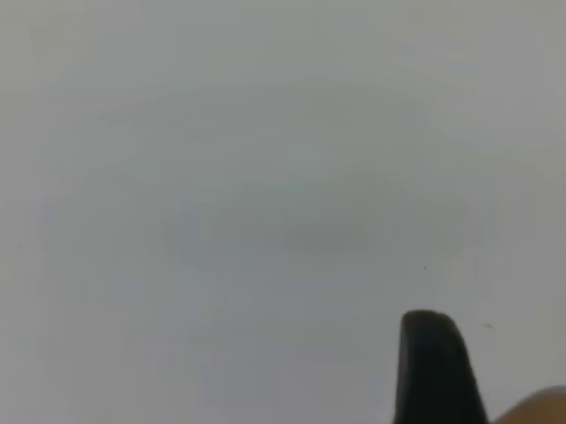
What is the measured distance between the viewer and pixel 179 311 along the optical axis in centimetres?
48.6

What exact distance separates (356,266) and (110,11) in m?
0.257

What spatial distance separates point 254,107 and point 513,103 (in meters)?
0.171

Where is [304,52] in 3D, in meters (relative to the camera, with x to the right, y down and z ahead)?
(0.015, -0.111, 0.554)

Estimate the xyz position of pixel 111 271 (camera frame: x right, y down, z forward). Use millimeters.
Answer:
(-104, 36, 497)

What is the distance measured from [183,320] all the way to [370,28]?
23.9 cm

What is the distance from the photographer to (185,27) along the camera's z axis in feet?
1.859

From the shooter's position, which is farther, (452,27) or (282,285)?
(452,27)

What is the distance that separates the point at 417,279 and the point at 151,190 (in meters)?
0.176

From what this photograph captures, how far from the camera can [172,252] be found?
19.69 inches

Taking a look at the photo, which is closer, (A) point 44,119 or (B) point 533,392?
(B) point 533,392

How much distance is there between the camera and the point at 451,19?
558mm

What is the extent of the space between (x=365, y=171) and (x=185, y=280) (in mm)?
133

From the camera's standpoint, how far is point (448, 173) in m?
0.512

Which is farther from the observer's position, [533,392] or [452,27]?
[452,27]

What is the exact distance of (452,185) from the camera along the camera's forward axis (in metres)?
0.509

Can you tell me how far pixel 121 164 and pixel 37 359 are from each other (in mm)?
132

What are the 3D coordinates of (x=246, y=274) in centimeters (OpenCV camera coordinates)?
(-2.2, 3.8, 49.3)

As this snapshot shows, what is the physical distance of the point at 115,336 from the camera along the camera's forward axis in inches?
18.94

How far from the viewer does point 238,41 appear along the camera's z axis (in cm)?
56.0

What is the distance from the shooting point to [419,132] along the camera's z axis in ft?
1.722
